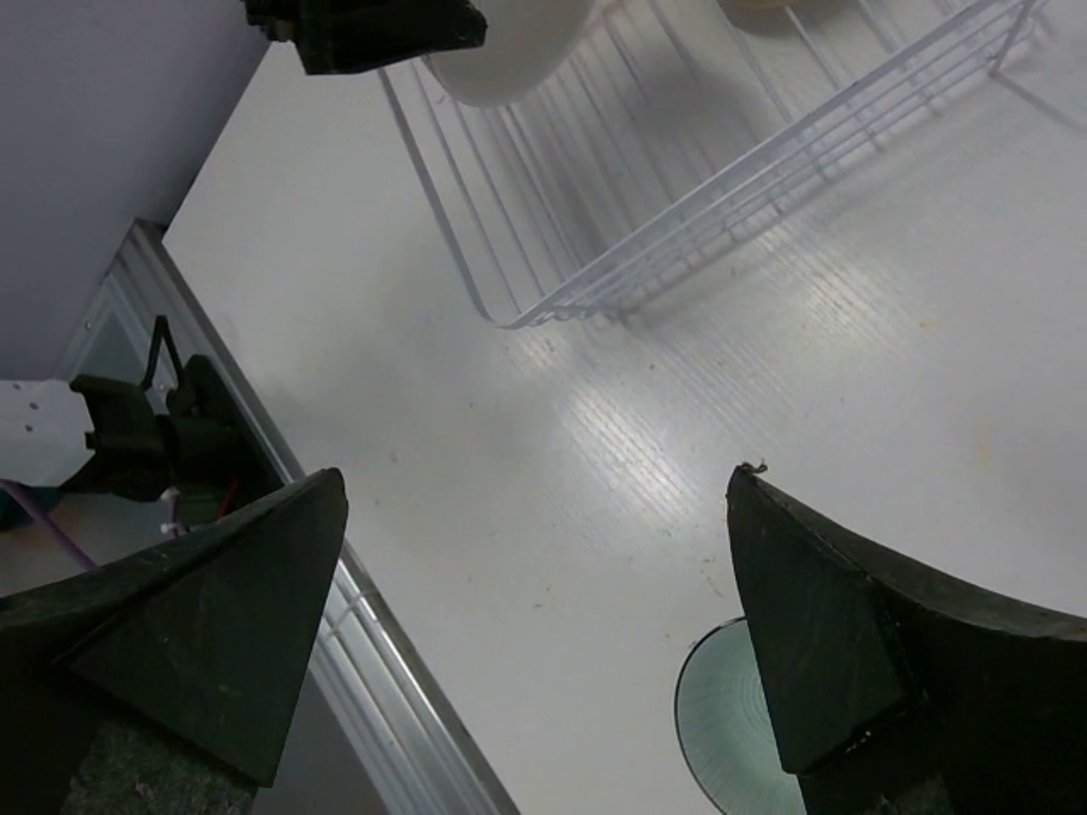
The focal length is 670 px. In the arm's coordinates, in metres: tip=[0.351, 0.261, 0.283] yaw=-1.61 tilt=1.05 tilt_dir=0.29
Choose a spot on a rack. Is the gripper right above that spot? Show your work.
Rack: at (692, 118)
Going straight down, the gripper lands at: (782, 472)
Offset right in the picture ≈ -0.048 m
Offset up in the picture ≈ 0.220 m
Picture right, in the arm's axes = (cos(yaw), sin(yaw)) = (cos(-1.61), sin(-1.61)) = (-0.039, -0.999)
Picture up, in the arm's axes = (-sin(yaw), cos(yaw)) = (0.999, -0.039)
Move = offset right × picture right + offset up × picture up = -0.048 × (-0.039, -0.999) + 0.220 × (0.999, -0.039) = (0.222, 0.039) m
New position = tip + move = (0.351, 0.261) + (0.222, 0.039) = (0.573, 0.300) m
Length of the move = √(0.222² + 0.039²) = 0.225 m
Lined up (within 0.02 m)? 0.225 ≥ 0.02, so no
